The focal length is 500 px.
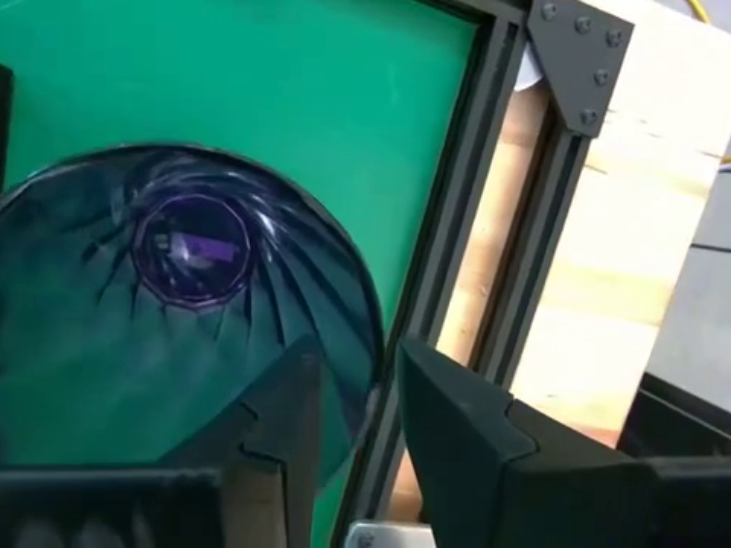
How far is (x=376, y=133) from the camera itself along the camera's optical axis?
0.264 meters

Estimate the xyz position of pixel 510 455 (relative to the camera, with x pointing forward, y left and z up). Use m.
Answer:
(0.063, -0.018, -0.023)

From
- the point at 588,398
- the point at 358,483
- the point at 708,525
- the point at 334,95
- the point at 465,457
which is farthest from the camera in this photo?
the point at 588,398

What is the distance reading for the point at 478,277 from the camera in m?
0.297

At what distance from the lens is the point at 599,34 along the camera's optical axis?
0.263 meters

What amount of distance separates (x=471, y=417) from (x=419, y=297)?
0.665ft

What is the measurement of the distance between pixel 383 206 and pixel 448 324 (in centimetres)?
8.1

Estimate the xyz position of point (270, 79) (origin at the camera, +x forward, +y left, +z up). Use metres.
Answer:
(0.242, 0.048, 0.096)

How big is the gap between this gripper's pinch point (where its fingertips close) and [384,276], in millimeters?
173

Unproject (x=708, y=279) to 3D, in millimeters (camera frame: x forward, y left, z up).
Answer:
(1230, -806, -13)

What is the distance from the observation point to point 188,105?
0.233 m

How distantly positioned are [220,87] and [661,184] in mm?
272

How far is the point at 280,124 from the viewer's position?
0.248 metres

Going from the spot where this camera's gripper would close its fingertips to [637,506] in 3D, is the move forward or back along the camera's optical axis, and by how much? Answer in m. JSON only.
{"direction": "back", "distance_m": 0.067}

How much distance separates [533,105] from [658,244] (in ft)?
0.428

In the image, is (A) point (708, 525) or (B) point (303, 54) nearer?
(A) point (708, 525)

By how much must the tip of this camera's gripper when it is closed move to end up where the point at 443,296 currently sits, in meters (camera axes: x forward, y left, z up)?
(0.165, -0.040, 0.007)

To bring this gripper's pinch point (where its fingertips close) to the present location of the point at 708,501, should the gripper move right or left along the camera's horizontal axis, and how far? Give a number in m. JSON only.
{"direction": "right", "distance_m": 0.024}

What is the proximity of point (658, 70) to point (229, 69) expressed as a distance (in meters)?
0.251

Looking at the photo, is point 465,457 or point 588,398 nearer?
point 465,457

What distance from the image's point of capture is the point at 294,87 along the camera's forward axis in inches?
9.72

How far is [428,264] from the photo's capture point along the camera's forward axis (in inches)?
10.70

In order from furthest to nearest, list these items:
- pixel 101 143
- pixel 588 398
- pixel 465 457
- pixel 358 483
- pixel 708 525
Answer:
pixel 588 398, pixel 358 483, pixel 101 143, pixel 465 457, pixel 708 525

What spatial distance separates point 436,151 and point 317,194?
70mm

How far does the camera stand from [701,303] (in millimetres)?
1238

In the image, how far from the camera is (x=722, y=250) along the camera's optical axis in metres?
1.224

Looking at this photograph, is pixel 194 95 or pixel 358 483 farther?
pixel 358 483
